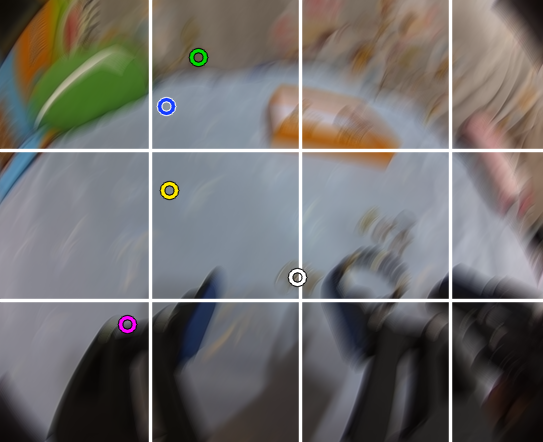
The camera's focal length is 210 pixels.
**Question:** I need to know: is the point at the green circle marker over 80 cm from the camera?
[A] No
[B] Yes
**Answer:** [A]

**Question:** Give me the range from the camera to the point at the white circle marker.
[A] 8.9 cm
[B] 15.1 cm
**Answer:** [B]

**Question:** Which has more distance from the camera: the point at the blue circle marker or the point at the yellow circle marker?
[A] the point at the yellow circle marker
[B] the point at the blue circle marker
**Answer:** [B]

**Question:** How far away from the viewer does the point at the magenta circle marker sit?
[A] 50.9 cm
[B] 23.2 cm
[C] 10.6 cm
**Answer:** [C]

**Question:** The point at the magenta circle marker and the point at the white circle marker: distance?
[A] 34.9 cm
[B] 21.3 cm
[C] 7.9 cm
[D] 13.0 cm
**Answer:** [D]

